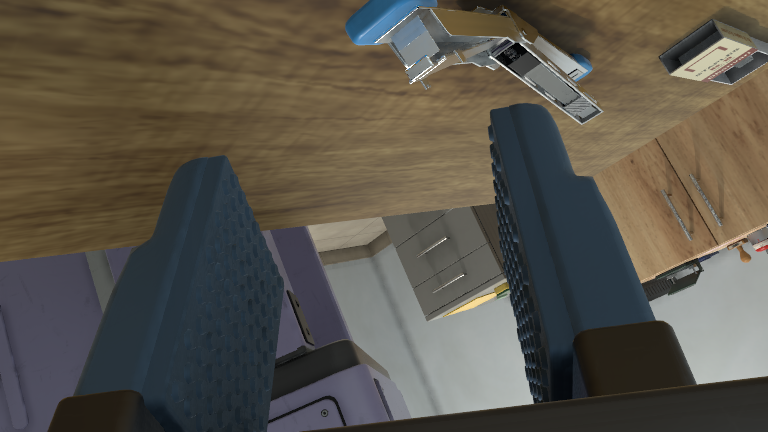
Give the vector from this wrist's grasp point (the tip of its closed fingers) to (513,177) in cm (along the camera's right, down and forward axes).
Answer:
(2.2, -0.4, -3.0)

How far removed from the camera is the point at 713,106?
1.867 meters

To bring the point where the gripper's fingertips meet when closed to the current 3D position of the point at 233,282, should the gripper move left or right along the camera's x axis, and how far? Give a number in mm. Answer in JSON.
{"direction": "left", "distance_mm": 25}

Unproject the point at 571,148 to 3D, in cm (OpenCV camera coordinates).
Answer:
(12.9, -4.6, 45.0)

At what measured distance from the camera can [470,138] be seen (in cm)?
34.8

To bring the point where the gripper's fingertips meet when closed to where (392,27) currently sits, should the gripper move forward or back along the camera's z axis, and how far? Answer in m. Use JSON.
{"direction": "forward", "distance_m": 0.028}

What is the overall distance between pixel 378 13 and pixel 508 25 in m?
0.086

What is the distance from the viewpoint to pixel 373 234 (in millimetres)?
3413

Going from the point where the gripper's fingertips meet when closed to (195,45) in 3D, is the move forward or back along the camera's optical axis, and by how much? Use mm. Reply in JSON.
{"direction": "forward", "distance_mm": 53}

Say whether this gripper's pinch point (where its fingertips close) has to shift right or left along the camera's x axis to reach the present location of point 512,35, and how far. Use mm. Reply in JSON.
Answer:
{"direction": "right", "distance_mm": 45}

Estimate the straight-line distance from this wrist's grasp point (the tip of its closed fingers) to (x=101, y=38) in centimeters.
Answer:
9.0

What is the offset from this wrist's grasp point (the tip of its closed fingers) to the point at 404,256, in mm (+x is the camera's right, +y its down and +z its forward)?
(84, 164, 2478)

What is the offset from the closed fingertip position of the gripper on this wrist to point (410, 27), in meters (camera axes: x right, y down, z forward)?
(0.008, -0.045, 0.031)

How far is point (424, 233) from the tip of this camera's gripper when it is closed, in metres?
2.401

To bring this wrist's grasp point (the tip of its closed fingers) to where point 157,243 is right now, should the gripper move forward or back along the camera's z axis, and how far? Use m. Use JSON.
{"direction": "back", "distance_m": 0.026}

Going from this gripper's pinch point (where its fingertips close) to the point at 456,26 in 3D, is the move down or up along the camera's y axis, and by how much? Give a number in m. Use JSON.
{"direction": "up", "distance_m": 0.048}

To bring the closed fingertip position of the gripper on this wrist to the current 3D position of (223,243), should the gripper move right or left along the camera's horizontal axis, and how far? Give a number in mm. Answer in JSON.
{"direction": "left", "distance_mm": 25}

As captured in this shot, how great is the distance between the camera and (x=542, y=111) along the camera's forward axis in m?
0.112
